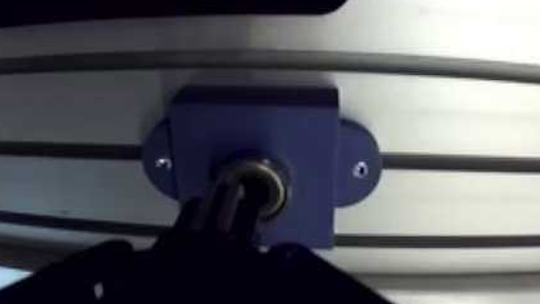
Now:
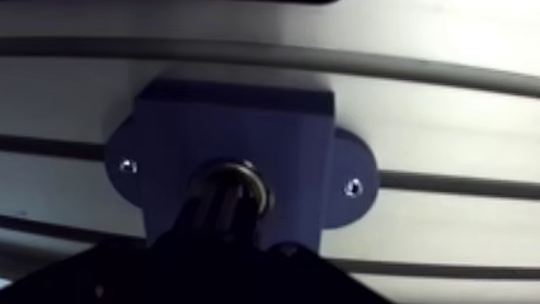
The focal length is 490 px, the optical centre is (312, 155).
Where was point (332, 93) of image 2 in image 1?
[336, 89]
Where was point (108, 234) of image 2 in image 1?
[146, 226]
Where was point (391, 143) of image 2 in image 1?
[391, 129]
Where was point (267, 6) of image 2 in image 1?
[277, 18]
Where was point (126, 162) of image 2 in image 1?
[161, 160]
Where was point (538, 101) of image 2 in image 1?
[518, 84]
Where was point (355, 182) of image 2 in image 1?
[361, 165]
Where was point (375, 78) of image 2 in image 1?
[373, 73]
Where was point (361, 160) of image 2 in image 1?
[365, 146]
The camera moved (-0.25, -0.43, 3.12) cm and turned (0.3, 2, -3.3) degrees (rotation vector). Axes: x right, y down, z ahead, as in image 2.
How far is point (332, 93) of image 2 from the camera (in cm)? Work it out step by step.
Match in image 1: (336, 89)
Lens distortion: small
Without the rotation = (336, 89) rotated by (-0.3, -2, 3.3) degrees = (323, 93)
Parallax in x = 323 - 332 = -9 px, too small to triangulate
Depth by eye ≈ 19.1 cm
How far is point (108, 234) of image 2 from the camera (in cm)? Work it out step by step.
Match in image 1: (146, 226)
Lens distortion: too large to triangulate
Depth by eye ≈ 23.5 cm
